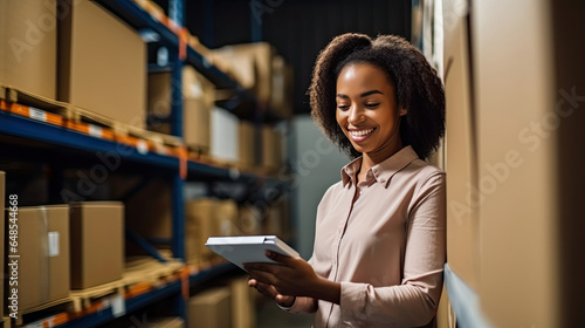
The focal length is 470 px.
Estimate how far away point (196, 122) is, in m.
3.201
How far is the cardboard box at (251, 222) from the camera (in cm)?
443.0
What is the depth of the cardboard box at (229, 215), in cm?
373.8
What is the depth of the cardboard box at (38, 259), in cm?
172.0
